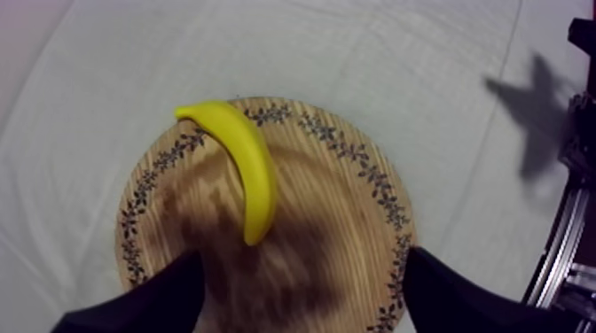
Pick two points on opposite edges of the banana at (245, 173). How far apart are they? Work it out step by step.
True size ≈ 13.3 cm
Edge pixels: (206, 102), (272, 222)
Size in the image = √((272 − 206)² + (222 − 102)²) = 137 px
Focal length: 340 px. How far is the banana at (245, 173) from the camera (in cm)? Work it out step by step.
Distance from the camera = focal length × true size ÷ size in the image = 340 × 13.3 ÷ 137 = 33.0 cm
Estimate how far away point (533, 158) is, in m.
0.344
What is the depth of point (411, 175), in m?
0.348
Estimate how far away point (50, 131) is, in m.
0.371
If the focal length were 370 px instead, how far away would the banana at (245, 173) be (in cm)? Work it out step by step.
Distance from the camera = focal length × true size ÷ size in the image = 370 × 13.3 ÷ 137 = 35.9 cm
